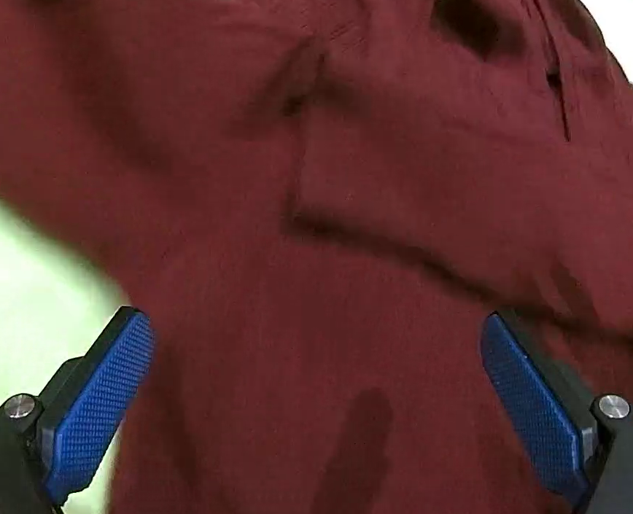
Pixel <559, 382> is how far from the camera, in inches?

around 3.2 in

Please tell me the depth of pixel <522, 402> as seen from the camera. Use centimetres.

around 9.1 cm

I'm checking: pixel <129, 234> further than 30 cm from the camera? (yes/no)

no

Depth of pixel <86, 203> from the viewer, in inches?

around 6.2 in

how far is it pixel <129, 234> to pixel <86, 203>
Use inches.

around 0.8 in

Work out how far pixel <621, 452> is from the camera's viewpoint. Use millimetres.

around 61 mm

